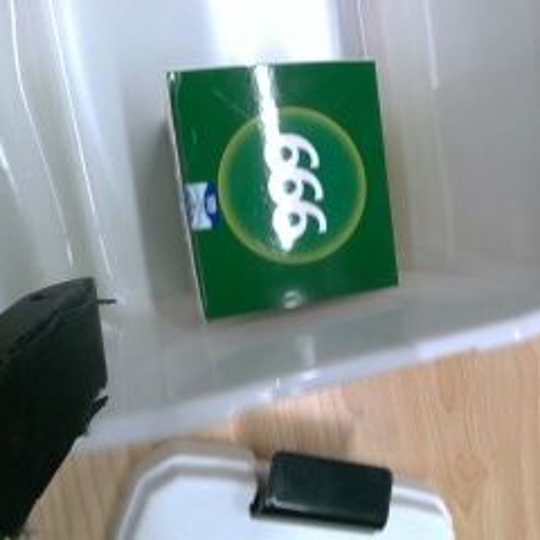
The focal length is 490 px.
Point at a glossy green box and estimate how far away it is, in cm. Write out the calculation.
Pixel: (275, 124)
Edge pixels: (270, 66), (296, 307)
Span in the image = sqrt((296 - 270)^2 + (307 - 66)^2) = 242 px
Physical span ≈ 8.3 cm
Distance from the camera = focal length * physical span / span in the image = 490 * 8.3 / 242 = 16.8 cm
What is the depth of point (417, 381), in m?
0.283
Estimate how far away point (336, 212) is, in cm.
17.4
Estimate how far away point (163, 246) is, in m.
0.240
